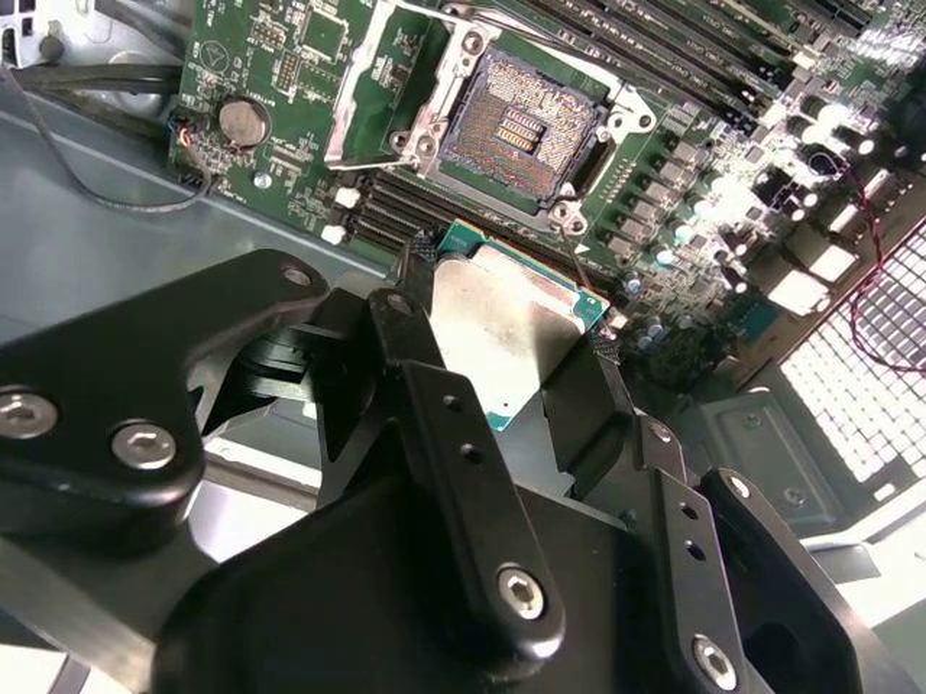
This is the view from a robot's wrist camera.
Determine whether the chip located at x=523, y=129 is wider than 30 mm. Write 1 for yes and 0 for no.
1
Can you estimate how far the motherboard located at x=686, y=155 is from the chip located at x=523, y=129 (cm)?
7.4 cm
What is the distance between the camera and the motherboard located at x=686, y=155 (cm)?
25.4 cm
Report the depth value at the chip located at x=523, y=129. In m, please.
0.253 m
